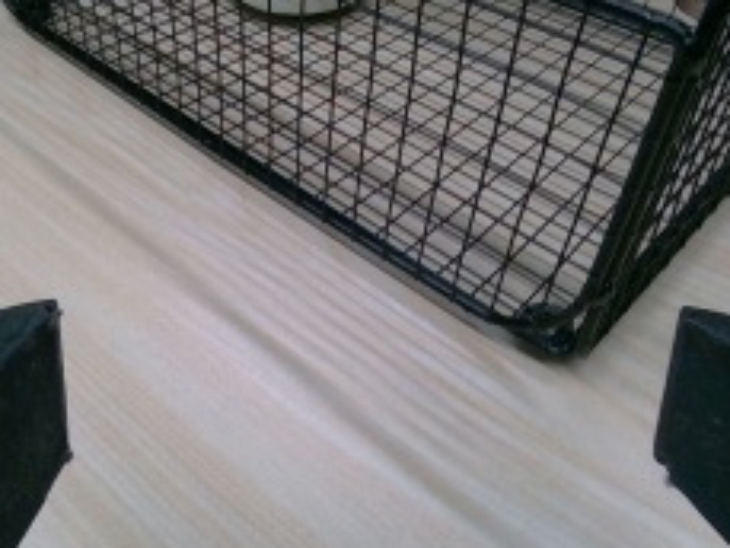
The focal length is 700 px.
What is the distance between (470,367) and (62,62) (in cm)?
23.8

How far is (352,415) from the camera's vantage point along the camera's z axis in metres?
0.19

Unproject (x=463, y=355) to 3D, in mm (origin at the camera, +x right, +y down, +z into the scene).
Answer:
(29, 24, 209)

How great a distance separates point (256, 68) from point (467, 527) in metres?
0.22

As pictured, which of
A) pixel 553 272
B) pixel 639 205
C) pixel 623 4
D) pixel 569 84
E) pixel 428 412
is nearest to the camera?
pixel 623 4

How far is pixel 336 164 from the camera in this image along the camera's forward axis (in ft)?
0.88

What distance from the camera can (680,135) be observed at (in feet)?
0.50

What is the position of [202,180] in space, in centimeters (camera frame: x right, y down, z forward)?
(-6.2, -3.6, 25.8)

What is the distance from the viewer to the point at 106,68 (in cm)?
29.4

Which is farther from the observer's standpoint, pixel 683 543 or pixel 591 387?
pixel 591 387

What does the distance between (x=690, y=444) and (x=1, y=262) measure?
0.21 metres

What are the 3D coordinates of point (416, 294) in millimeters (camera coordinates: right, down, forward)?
(16, 7, 224)

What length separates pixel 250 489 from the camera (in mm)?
174

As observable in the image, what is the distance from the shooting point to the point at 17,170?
0.26 metres

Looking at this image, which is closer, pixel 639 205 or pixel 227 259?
pixel 639 205

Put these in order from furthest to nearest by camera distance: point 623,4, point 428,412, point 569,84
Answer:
point 569,84
point 428,412
point 623,4

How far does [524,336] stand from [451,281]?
3.0 cm

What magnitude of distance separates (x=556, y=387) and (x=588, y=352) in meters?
0.01

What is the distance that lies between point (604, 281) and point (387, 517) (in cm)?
8.0

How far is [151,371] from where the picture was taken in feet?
0.65

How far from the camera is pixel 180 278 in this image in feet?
0.73

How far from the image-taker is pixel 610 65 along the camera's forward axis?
1.064 ft
